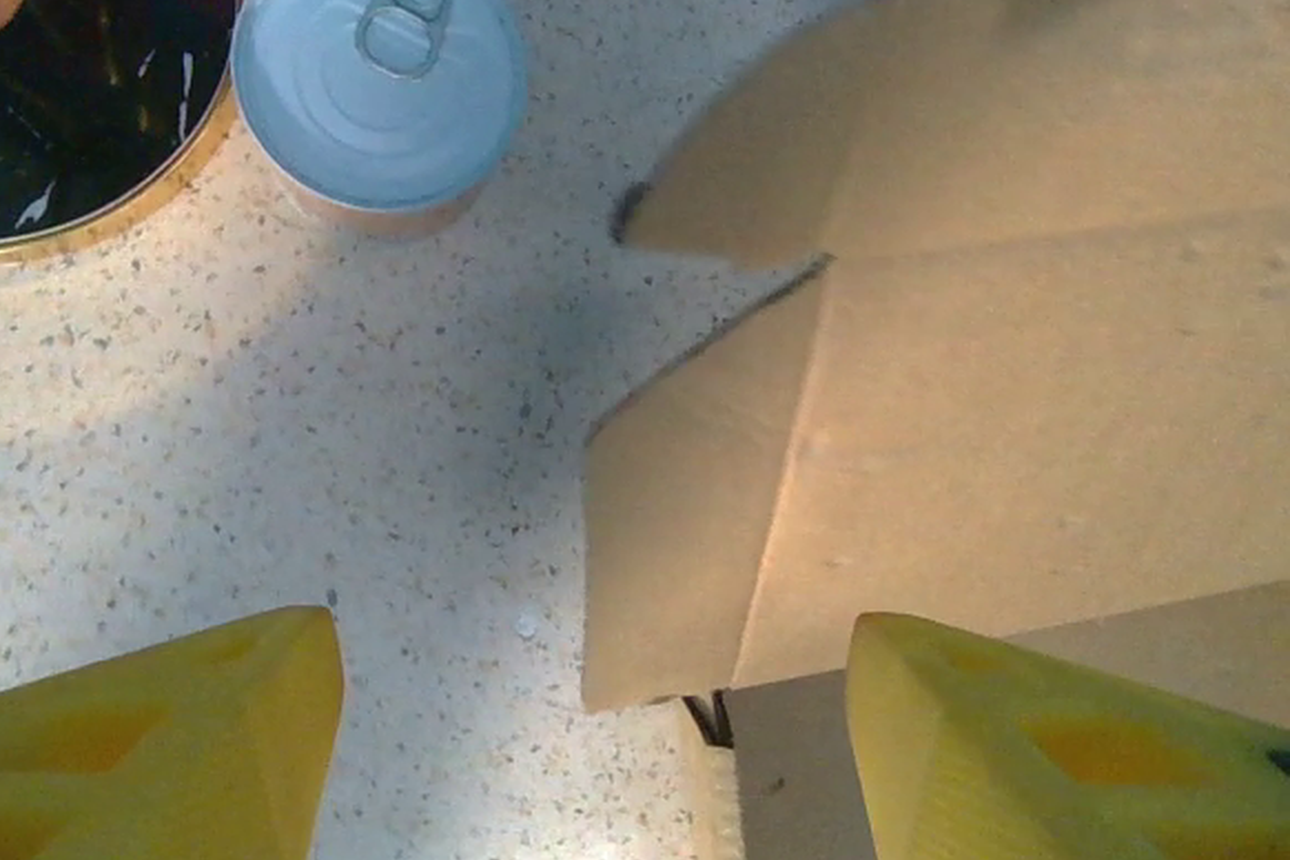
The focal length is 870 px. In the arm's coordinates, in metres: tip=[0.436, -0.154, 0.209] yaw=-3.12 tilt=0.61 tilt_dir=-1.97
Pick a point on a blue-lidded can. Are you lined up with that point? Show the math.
Blue-lidded can: pixel (375, 47)
Spot straight below the gripper: (429, 489)
Offset right in the image ~ -0.022 m
Offset up in the image ~ 0.121 m
Image right, in the arm's axes = (cos(yaw), sin(yaw)) = (cos(-3.12), sin(-3.12)) = (-1.000, -0.022)
Image up, in the arm's axes = (-sin(yaw), cos(yaw)) = (0.022, -1.000)
Move = offset right * image right + offset up * image up = -0.022 * (-1.000, -0.022) + 0.121 * (0.022, -1.000) = (0.025, -0.121) m
Target = tip + move = (0.436, -0.154) + (0.025, -0.121) = (0.461, -0.275) m
Length of the move = sqrt(0.025**2 + (-0.121)**2) = 0.124 m
Lined up (within 0.02 m)? 0.124 >= 0.02, so no
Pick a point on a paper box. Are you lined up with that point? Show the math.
Paper box: pixel (1002, 420)
Spot straight below the gripper: (429, 489)
Offset right in the image ~ 0.114 m
Offset up in the image ~ 0.025 m
Image right, in the arm's axes = (cos(yaw), sin(yaw)) = (cos(-3.12), sin(-3.12)) = (-1.000, -0.022)
Image up, in the arm's axes = (-sin(yaw), cos(yaw)) = (0.022, -1.000)
Move = offset right * image right + offset up * image up = 0.114 * (-1.000, -0.022) + 0.025 * (0.022, -1.000) = (-0.113, -0.028) m
Target = tip + move = (0.436, -0.154) + (-0.113, -0.028) = (0.323, -0.182) m
Length of the move = sqrt((-0.113)**2 + (-0.028)**2) = 0.116 m
Lined up (within 0.02 m)? 0.116 >= 0.02, so no
